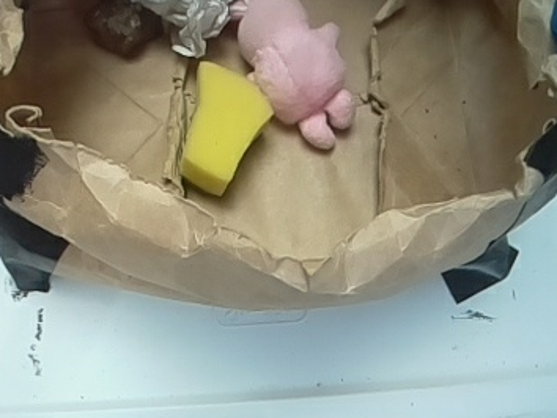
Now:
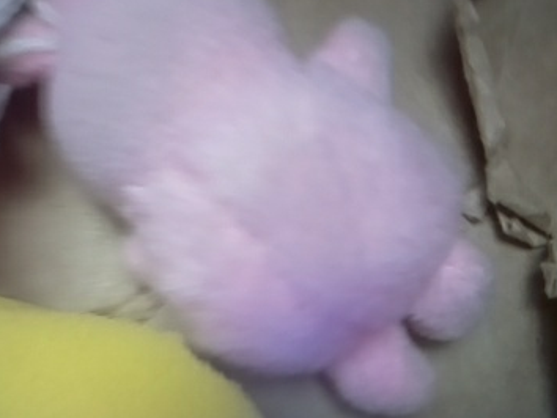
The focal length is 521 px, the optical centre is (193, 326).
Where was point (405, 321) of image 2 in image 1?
[325, 111]
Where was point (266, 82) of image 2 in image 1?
[299, 29]
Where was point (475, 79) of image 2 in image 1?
[374, 54]
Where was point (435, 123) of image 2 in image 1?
[360, 67]
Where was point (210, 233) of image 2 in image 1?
[275, 63]
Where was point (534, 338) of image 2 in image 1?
[376, 145]
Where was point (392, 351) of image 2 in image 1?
[319, 118]
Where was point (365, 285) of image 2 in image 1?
[311, 84]
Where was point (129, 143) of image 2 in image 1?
[261, 38]
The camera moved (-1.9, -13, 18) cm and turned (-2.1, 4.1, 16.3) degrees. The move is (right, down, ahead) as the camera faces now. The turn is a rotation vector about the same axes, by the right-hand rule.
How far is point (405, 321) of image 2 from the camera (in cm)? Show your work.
Same point in image 1: (325, 111)
Lens distortion: small
Without the rotation = (325, 111) rotated by (2.1, -4.1, -16.3) degrees = (220, 68)
Shift in y = 68 - 321 = -253 px
Pixels from centre = 68 - 326 = -258 px
Depth = (focal length * move down - pixels from centre * move ahead) / shift = (521 * (-13) - (-258) * 18) / (-253) = (-6773 - (-4644)) / (-253) = -2129 / (-253) = 8.4 cm
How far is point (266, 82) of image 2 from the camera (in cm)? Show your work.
Same point in image 1: (299, 29)
Lens distortion: too large to triangulate
Estimated depth ~ 6.2 cm
